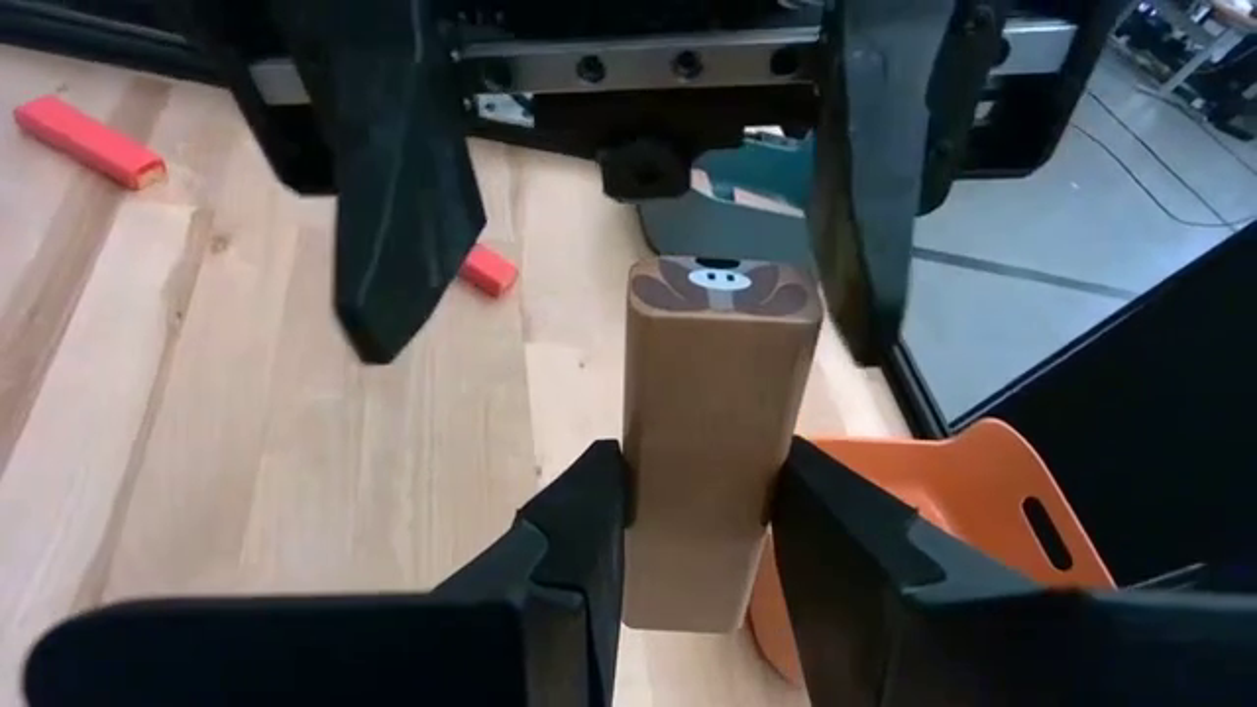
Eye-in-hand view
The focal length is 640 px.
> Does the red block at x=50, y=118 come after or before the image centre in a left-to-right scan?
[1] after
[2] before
[2]
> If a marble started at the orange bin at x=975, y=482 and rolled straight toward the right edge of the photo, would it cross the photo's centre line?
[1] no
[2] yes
[1]
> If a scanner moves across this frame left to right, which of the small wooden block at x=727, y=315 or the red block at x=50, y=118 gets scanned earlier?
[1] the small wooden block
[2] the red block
[2]
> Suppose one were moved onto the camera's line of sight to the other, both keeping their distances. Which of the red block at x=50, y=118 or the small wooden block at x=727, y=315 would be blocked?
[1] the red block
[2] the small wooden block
[1]
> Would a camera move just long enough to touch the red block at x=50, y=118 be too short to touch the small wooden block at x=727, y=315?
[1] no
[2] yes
[1]
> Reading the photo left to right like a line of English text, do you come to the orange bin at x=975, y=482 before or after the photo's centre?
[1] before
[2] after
[2]
